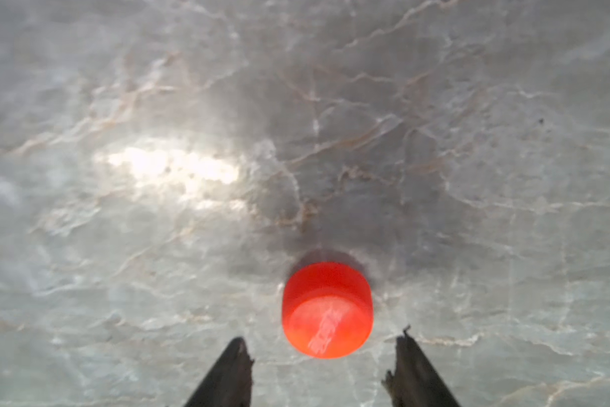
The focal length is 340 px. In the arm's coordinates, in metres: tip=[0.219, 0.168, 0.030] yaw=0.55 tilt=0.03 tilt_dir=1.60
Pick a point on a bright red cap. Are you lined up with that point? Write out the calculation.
Bright red cap: pixel (327, 310)
Where the gripper would land: (321, 334)
Offset right in the picture ~ 0.002 m
Offset up in the picture ~ 0.008 m
Picture right, in the arm's axes = (cos(yaw), sin(yaw)) = (cos(0.55), sin(0.55)) = (0.853, 0.523)
Picture up, in the arm's axes = (-sin(yaw), cos(yaw)) = (-0.523, 0.853)
Move = offset right * picture right + offset up * picture up = 0.002 * (0.853, 0.523) + 0.008 * (-0.523, 0.853) = (-0.002, 0.008) m
Target = tip + move = (0.219, 0.168) + (-0.002, 0.008) = (0.217, 0.176) m
Length of the move = sqrt((-0.002)**2 + 0.008**2) = 0.008 m
Lined up (within 0.02 m)? 0.008 < 0.02, so yes
